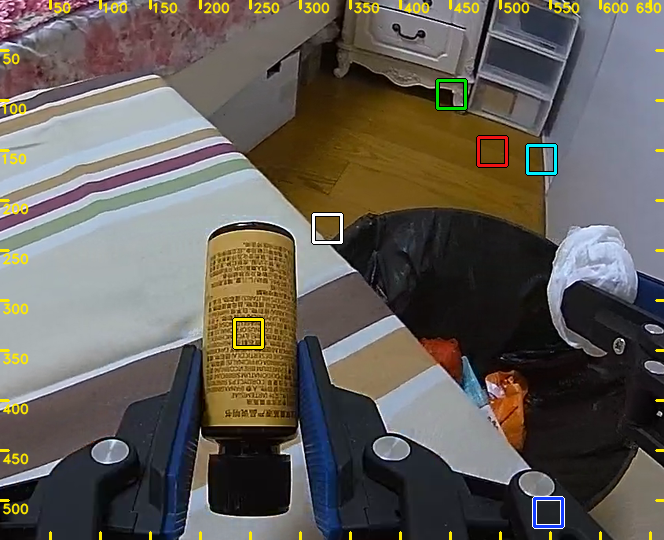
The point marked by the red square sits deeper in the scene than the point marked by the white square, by 0.39 meters.
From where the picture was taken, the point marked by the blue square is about 0.06 meters away.
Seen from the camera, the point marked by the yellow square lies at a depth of 0.11 meters.
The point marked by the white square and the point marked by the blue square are 1.16 meters apart.
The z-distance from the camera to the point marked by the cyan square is 1.63 meters.
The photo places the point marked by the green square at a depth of 1.85 meters.
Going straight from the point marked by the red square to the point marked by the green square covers 0.39 meters.
